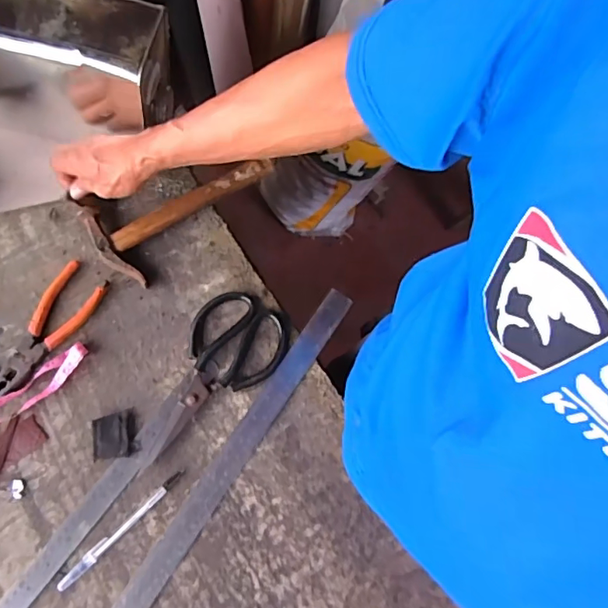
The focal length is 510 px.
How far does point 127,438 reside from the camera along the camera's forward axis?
50.9 centimetres

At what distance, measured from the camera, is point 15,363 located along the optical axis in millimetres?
507

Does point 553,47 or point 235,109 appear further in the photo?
point 235,109

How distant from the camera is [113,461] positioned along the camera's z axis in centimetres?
50.4

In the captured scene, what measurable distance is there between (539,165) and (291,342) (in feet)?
1.200

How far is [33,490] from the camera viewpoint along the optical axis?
482 mm

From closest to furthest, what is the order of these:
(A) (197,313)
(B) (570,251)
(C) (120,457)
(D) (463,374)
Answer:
(B) (570,251) < (D) (463,374) < (C) (120,457) < (A) (197,313)

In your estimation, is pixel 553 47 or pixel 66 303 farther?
pixel 66 303

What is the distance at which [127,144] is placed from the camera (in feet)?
1.616

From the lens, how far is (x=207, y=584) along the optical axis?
48.9 centimetres

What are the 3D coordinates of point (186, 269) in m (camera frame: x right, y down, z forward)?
(-0.143, -0.041, 0.588)

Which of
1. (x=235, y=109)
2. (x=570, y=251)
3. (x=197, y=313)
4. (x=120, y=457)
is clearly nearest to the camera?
(x=570, y=251)

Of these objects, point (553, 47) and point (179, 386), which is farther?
point (179, 386)

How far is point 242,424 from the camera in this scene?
54.2 cm

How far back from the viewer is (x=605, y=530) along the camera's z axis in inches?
10.18

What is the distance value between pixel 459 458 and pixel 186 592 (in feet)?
1.061

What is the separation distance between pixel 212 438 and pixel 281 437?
73 millimetres

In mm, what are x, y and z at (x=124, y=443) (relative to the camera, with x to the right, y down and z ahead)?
(-189, 144, 507)

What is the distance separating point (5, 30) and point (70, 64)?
6.9cm

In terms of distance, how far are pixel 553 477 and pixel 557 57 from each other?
195 millimetres

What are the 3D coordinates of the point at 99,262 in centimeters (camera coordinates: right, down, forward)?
(-24.5, -5.0, 57.3)

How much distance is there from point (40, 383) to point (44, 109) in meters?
0.364

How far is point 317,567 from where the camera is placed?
0.514 metres
